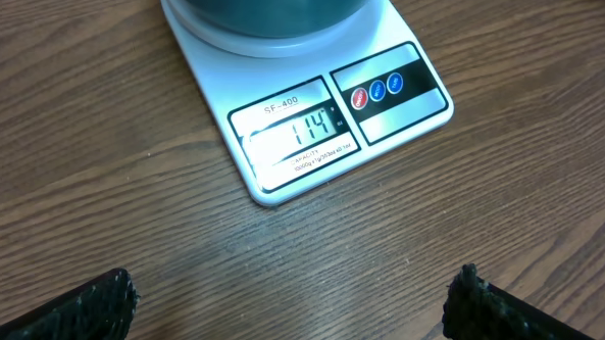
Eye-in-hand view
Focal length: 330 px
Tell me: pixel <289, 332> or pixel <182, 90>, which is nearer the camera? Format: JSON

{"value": "pixel <289, 332>"}

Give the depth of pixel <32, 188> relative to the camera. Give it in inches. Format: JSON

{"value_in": 8}

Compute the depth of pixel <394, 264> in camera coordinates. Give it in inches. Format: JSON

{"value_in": 8}

